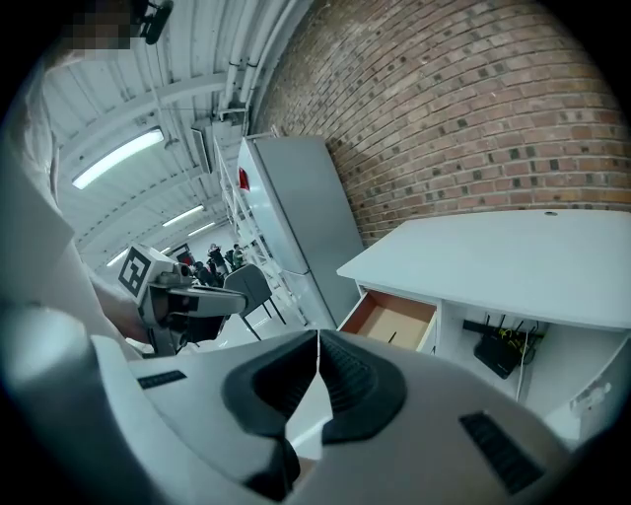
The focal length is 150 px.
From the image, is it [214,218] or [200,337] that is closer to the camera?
[200,337]

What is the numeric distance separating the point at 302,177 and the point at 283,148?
0.696 ft

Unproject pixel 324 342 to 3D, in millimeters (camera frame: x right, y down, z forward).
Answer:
(5, 61, 95)

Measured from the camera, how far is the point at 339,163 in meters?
1.002

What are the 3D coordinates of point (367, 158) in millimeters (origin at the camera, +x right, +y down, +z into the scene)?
(314, -616, 820)

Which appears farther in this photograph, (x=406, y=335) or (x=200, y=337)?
(x=406, y=335)

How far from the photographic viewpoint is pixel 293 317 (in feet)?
5.667

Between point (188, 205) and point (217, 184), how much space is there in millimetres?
958

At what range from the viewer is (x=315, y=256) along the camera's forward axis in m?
0.914

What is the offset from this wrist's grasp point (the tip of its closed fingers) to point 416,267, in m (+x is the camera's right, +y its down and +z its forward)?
(0.284, -0.018, 0.265)

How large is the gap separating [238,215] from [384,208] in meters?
1.688

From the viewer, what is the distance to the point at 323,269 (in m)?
0.948

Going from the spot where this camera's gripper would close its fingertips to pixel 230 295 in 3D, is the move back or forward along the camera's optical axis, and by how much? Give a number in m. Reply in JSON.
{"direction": "forward", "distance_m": 0.068}

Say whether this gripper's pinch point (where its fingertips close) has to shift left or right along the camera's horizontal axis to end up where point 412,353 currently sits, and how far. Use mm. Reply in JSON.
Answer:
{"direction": "right", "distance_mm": 55}

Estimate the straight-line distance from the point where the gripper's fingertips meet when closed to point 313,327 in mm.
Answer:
1456

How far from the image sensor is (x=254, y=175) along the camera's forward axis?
0.746m

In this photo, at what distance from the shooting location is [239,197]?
3.679ft

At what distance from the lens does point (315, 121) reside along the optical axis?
0.949m

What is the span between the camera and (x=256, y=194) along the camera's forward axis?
0.855 metres

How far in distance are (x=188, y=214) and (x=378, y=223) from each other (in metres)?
4.500

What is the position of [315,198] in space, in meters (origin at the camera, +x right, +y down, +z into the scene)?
(-0.017, -0.355, 0.896)

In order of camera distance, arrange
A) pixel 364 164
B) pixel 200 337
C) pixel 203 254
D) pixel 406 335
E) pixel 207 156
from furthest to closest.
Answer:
1. pixel 203 254
2. pixel 207 156
3. pixel 364 164
4. pixel 406 335
5. pixel 200 337

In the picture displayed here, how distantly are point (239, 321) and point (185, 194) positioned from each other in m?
3.259

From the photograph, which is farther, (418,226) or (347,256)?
(347,256)

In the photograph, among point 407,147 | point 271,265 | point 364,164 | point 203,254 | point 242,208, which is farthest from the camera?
point 203,254

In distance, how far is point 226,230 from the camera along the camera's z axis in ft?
12.177

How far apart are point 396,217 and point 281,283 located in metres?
1.101
